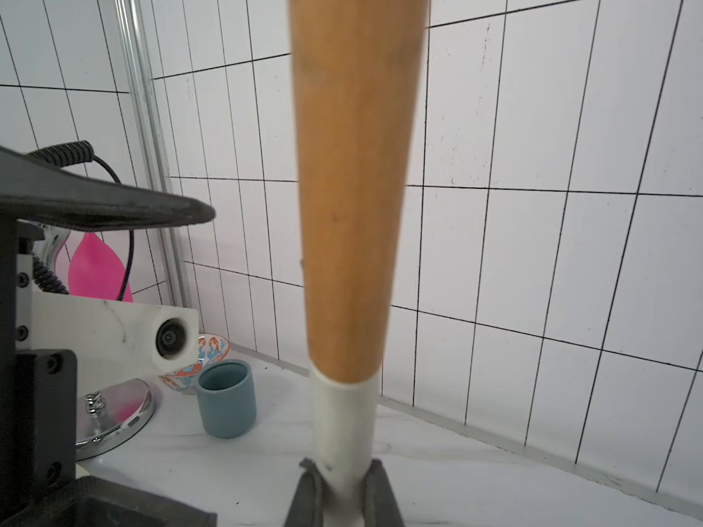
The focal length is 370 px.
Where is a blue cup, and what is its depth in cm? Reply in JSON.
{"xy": [225, 374], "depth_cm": 52.2}
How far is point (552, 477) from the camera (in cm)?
42.0
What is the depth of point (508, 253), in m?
0.43
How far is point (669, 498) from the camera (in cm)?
40.6
